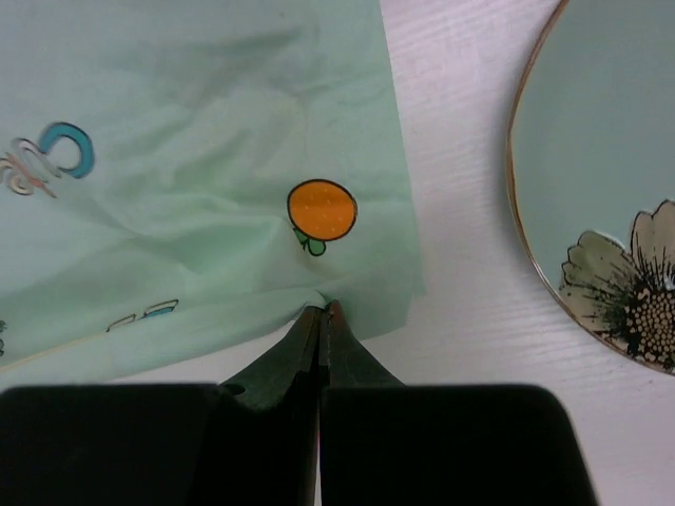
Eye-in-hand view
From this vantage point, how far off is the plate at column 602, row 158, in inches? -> Approximately 7.0 inches.
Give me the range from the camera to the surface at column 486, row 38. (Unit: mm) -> About 174 millimetres.
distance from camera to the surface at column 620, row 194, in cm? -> 17.8 centimetres.
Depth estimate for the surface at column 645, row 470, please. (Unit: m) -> Depth: 0.208 metres.
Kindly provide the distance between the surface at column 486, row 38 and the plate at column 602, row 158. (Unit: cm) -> Estimated: 7.1 centimetres.
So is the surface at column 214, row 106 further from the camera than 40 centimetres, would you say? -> No.
